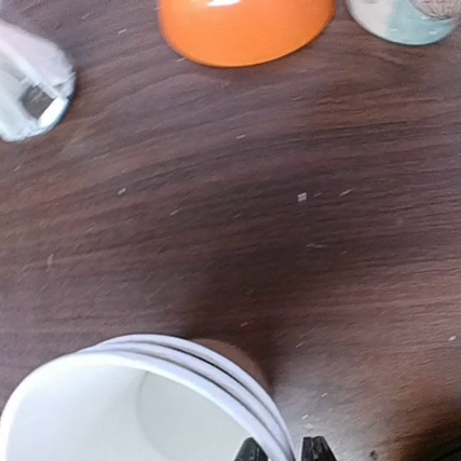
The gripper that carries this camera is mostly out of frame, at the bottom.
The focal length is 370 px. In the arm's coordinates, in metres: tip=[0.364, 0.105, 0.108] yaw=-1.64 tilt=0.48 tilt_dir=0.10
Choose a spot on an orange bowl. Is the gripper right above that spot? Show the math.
Orange bowl: pixel (217, 32)
Spot straight below the gripper: (285, 453)
Gap right in the picture ~ -0.039 m
Gap up in the picture ~ 0.186 m
Picture right, in the arm's axes = (cos(yaw), sin(yaw)) = (cos(-1.64), sin(-1.64)) = (-0.069, -0.998)
Picture up, in the arm's axes = (-sin(yaw), cos(yaw)) = (0.998, -0.069)
Move = gap right * picture right + gap up * picture up = -0.039 * (-0.069, -0.998) + 0.186 * (0.998, -0.069) = (0.188, 0.026) m
Goal = tip + move = (0.364, 0.105) + (0.188, 0.026) = (0.552, 0.131) m
Length of the move = sqrt(0.188**2 + 0.026**2) = 0.190 m
Lined up (within 0.02 m)? 0.190 >= 0.02, so no
